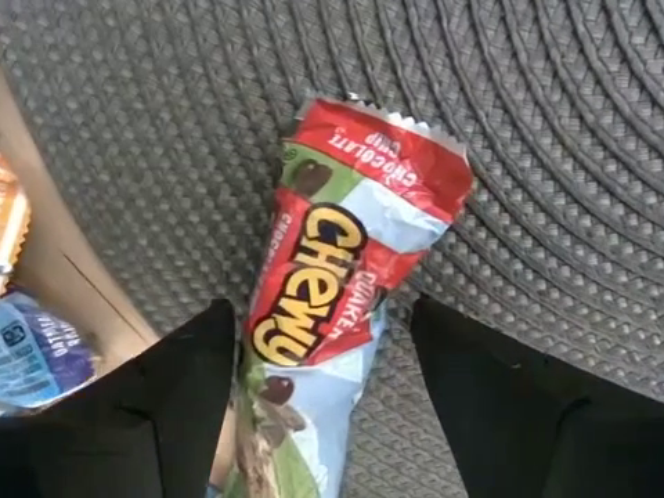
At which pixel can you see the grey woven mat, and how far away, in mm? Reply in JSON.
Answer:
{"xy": [573, 165], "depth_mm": 96}

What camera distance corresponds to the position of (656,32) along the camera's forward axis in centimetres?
8.6

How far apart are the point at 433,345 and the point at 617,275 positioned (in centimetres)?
4.4

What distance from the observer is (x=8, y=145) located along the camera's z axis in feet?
0.340

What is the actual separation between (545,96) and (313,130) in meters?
0.047

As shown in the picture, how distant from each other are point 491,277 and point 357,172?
0.150 feet

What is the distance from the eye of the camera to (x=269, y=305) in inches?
3.41

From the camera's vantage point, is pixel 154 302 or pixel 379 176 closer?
pixel 379 176

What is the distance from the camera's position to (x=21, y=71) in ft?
0.319

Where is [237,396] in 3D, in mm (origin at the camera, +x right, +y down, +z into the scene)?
(-21, 32, 97)

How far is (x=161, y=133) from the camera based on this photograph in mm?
100

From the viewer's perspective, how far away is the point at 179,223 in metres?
0.108

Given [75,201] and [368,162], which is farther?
[75,201]

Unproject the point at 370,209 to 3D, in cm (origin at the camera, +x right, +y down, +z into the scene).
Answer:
(0.7, -0.7, 8.1)

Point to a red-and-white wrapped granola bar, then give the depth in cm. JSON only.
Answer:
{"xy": [336, 263], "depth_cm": 8.3}

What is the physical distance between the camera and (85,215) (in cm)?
10.9

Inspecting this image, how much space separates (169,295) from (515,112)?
9.2cm

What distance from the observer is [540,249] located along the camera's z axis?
10.3 centimetres
